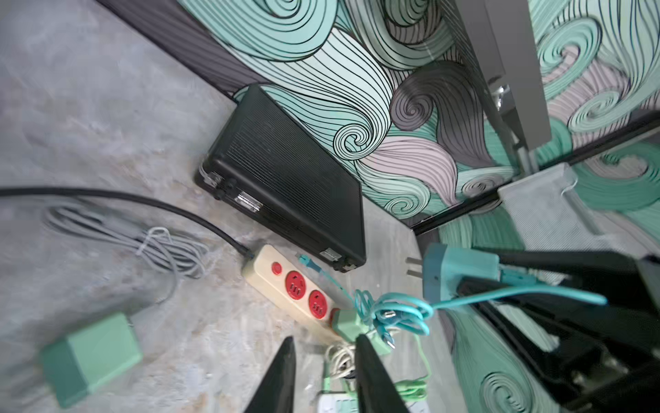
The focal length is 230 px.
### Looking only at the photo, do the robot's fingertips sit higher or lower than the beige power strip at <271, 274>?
Lower

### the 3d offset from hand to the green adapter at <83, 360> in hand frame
Left 17 cm; down 7 cm; forward 4 cm

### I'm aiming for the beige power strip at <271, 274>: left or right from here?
Left

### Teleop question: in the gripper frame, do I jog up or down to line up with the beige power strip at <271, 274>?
Down

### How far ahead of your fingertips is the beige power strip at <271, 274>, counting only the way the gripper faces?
17 cm

